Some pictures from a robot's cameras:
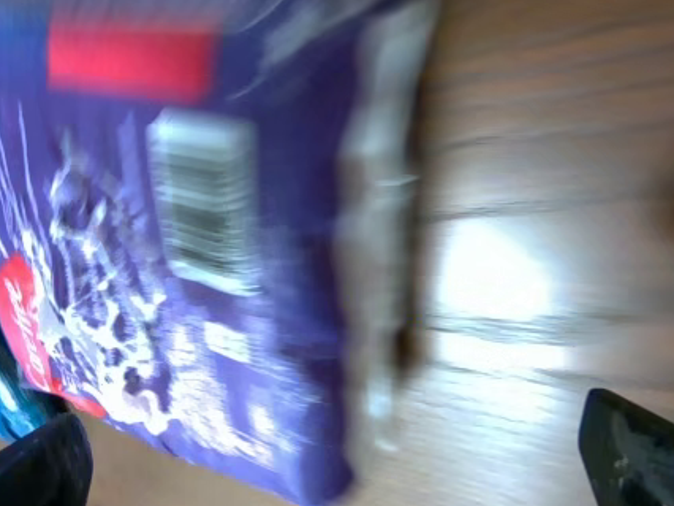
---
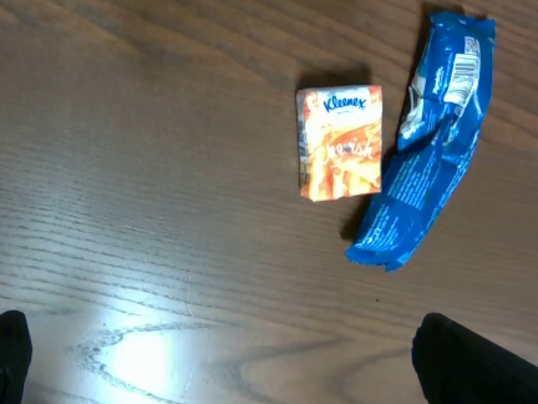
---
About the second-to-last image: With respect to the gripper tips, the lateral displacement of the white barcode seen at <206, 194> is 2.1 cm left.
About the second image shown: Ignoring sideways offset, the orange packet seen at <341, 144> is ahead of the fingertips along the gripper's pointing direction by 18.3 cm.
